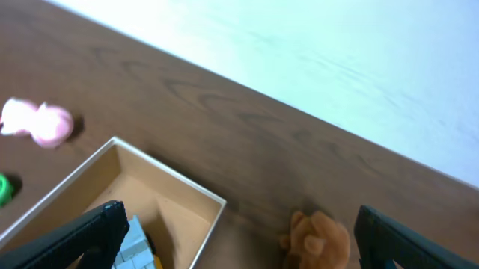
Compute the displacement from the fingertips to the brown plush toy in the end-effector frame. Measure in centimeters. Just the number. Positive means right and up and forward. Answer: [11.5, -22.0, 18.4]
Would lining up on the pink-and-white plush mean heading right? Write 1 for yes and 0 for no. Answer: 0
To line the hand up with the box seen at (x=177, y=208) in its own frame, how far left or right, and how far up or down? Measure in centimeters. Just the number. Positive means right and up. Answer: [-10.2, -21.2]
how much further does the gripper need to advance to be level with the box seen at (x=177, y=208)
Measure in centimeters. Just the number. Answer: 24.4
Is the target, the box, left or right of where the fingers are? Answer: left
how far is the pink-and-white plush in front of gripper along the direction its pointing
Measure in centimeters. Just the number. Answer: 29.6
